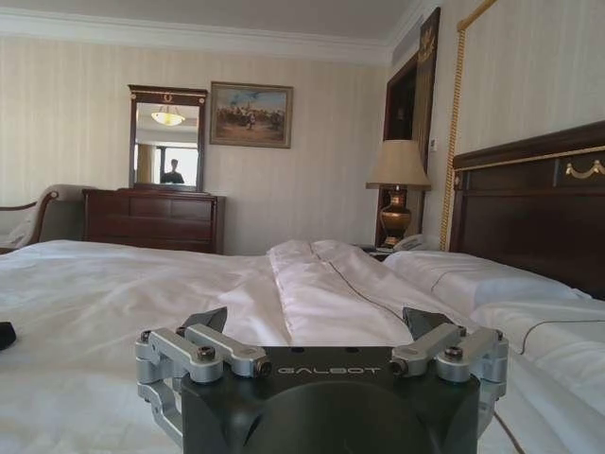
(1) Tell me the distance from the viewpoint to the spot at pixel [128, 69].
Solution: 11.5 feet
(2) Which sits closer to the camera, the spot at pixel [463, 64] or the spot at pixel [258, 30], in this frame?
Solution: the spot at pixel [463, 64]
(3) Give me the range from the camera to the spot at pixel [362, 91].
Solution: 11.9 feet
(4) Tell me the distance from the viewpoint to the spot at pixel [99, 358].
Solution: 2.1 feet
(5) Between the spot at pixel [362, 91] and the spot at pixel [499, 38], what's the distance?
Solution: 6.4 feet
(6) Kindly provide the distance between the spot at pixel [99, 358] and the spot at pixel [128, 69].
Solution: 11.8 feet
(7) Which is nearest the camera out of the spot at pixel [499, 38] and the spot at pixel [57, 283]?
Solution: the spot at pixel [57, 283]
(8) distance the spot at pixel [463, 64] and the spot at pixel [57, 283]
Solution: 7.3 feet
